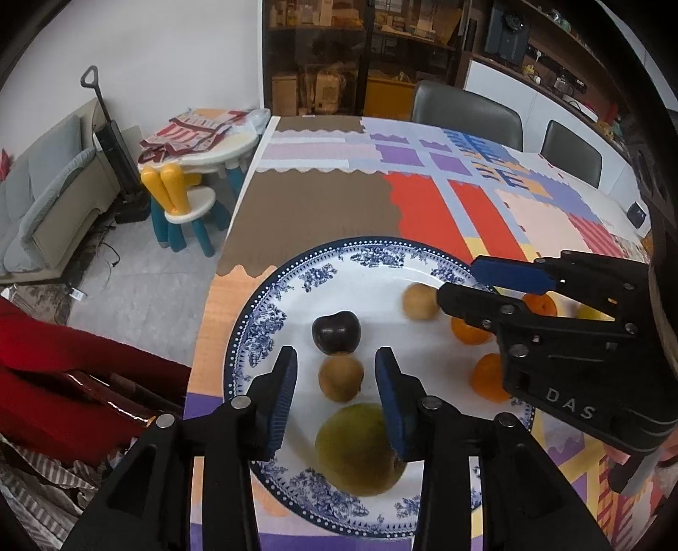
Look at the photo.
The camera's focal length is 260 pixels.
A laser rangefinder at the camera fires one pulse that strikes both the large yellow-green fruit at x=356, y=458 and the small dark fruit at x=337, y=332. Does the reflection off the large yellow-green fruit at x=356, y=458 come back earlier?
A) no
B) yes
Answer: B
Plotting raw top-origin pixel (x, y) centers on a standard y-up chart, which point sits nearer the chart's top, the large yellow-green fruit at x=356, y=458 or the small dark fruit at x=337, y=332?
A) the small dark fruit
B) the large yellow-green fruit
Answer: B
